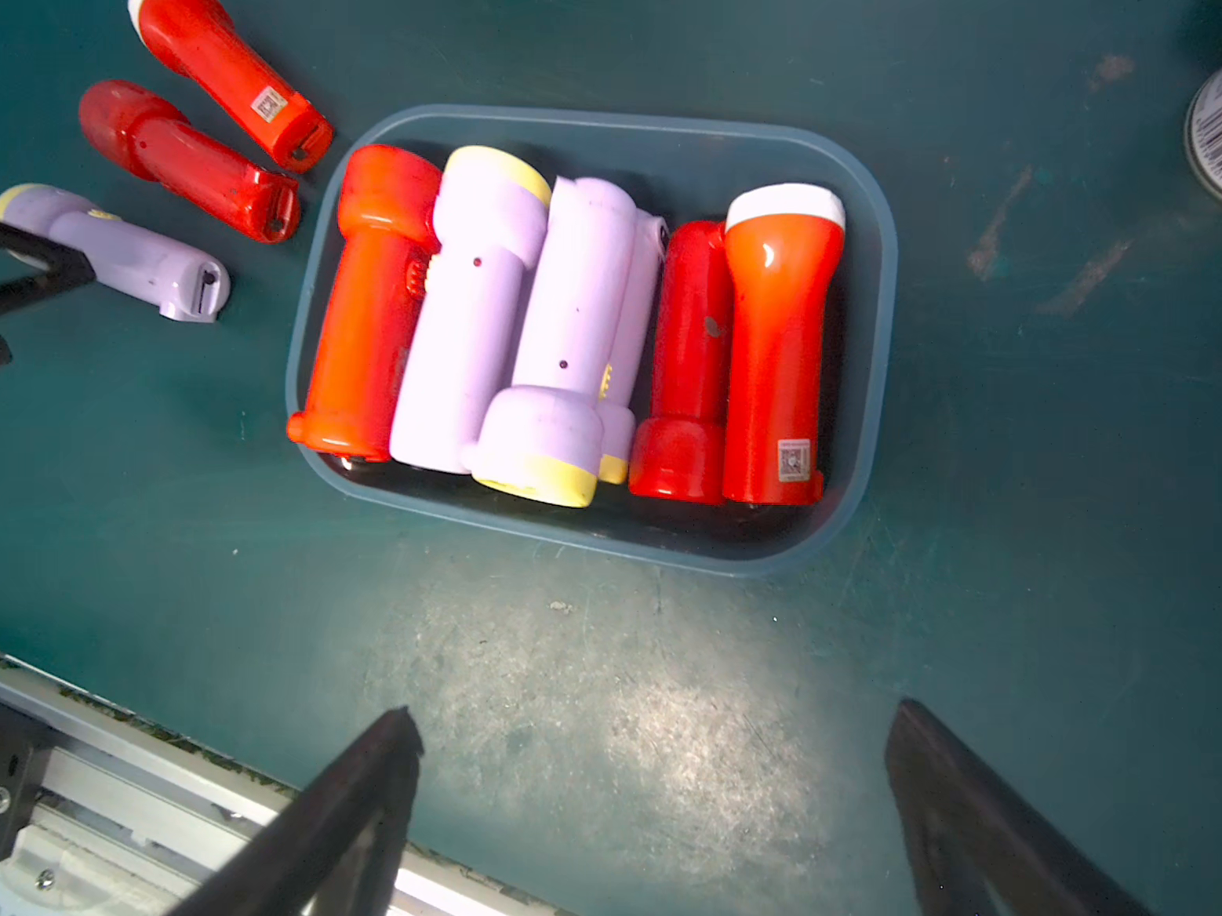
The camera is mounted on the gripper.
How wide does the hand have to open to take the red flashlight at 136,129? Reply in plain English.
About 1.3 inches, judging by the image.

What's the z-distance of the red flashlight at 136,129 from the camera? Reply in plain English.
The camera is 11.4 inches from the red flashlight at 136,129.

